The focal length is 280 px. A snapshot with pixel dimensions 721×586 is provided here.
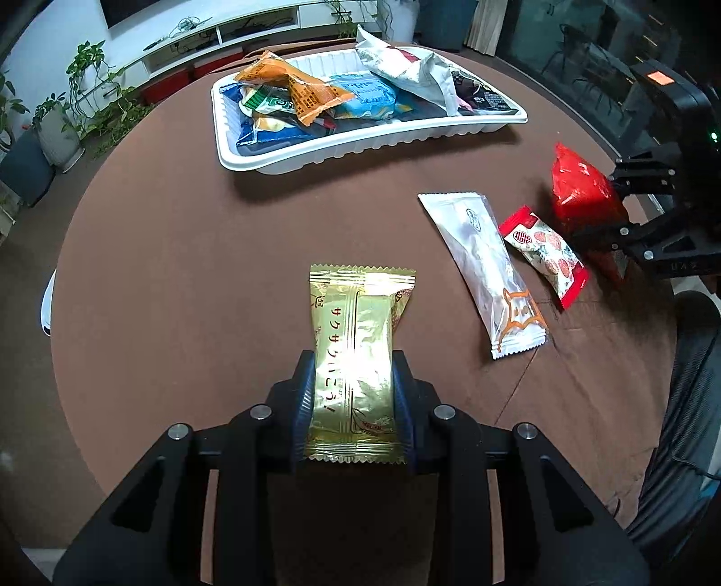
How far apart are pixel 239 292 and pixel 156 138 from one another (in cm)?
24.8

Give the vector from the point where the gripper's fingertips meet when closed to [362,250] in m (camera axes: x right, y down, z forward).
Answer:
(0.006, -0.057, 0.029)

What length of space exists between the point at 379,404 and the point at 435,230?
112 millimetres

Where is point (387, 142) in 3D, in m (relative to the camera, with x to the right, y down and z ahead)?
(0.026, -0.111, 0.189)

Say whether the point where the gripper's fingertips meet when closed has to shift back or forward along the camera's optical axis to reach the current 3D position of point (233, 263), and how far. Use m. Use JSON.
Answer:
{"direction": "forward", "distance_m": 0.026}

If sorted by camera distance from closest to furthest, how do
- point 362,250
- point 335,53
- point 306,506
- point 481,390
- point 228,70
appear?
1. point 306,506
2. point 481,390
3. point 362,250
4. point 335,53
5. point 228,70

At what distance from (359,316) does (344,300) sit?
1.1cm

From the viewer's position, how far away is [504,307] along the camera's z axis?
0.450 ft

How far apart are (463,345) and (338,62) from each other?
30.3 centimetres

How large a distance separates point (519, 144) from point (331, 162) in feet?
0.63

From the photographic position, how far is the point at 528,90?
0.29 m

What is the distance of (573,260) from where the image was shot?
0.15 metres

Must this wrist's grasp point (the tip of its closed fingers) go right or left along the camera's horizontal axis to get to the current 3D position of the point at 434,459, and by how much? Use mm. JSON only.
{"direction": "right", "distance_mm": 22}

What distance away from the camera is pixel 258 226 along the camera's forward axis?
0.17m

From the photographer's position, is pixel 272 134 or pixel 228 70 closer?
pixel 272 134

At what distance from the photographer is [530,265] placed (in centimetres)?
15.8

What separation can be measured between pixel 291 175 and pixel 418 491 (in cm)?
21.0

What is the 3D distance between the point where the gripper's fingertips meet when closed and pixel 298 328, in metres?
0.03

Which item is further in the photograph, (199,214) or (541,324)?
(199,214)

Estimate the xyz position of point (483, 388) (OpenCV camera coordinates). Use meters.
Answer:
(0.068, 0.052, 0.128)

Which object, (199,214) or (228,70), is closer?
(199,214)

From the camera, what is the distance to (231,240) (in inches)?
6.41

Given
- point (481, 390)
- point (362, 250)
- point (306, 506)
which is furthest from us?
point (362, 250)

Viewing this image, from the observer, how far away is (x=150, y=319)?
0.14 meters

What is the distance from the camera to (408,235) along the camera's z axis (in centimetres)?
16.5

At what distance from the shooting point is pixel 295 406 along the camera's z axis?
0.08 metres

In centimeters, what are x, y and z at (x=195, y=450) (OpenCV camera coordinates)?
(-4.5, 4.6, 6.0)
